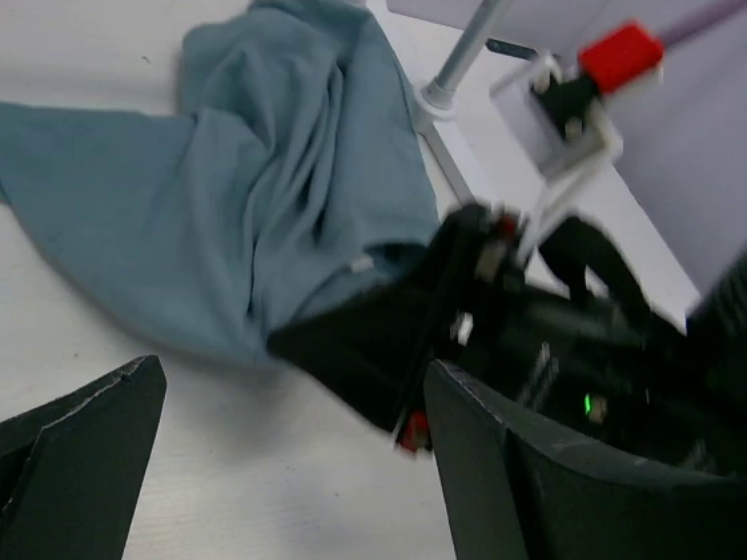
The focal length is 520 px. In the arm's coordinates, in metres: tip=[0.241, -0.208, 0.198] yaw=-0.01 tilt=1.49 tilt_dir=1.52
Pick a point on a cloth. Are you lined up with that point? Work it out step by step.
Cloth: pixel (216, 225)
Going straight down, the gripper lands at: (174, 511)
Offset right in the image ≈ -0.005 m (measured parallel to the ground, though from here the point appears right of the landing spot)
Offset up in the image ≈ 0.179 m
Image right, in the arm's axes = (cos(yaw), sin(yaw)) = (cos(-0.01), sin(-0.01)) = (1.000, -0.010)
Image up, in the arm's axes = (-sin(yaw), cos(yaw)) = (0.010, 1.000)
Move = offset right * image right + offset up * image up = -0.005 * (1.000, -0.010) + 0.179 * (0.010, 1.000) = (-0.003, 0.179) m
New position = tip + move = (0.241, -0.208) + (-0.003, 0.179) = (0.238, -0.029) m
Length of the move = sqrt((-0.003)^2 + 0.179^2) = 0.179 m
Lined up (within 0.02 m)? 0.179 >= 0.02, so no
